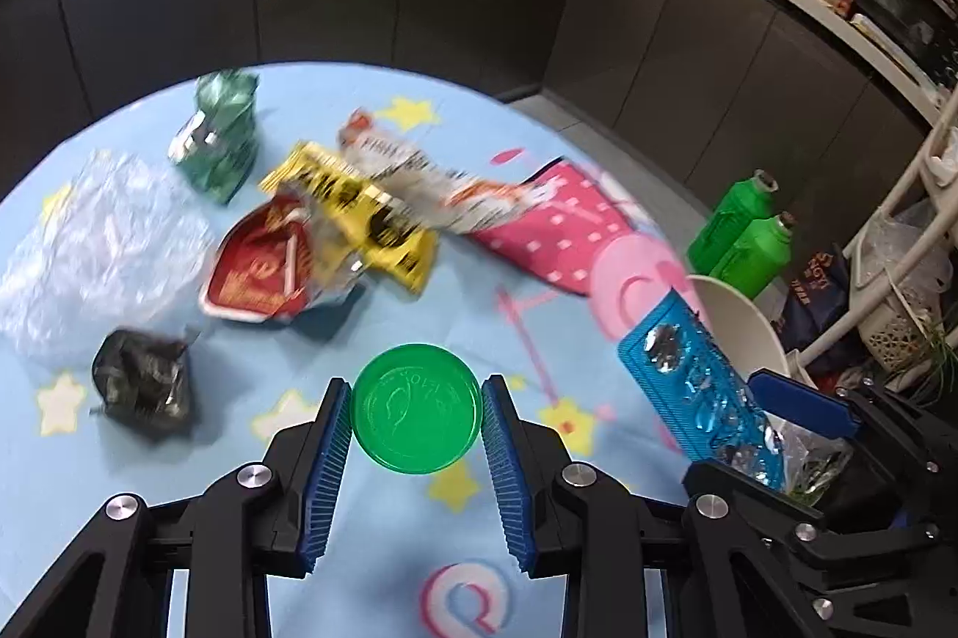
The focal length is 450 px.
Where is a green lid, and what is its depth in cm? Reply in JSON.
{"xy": [415, 399], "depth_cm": 12.3}
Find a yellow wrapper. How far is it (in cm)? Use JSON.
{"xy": [374, 220], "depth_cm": 24.1}
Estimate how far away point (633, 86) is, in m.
1.20
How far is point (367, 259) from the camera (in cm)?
24.4
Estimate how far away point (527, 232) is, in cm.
28.6
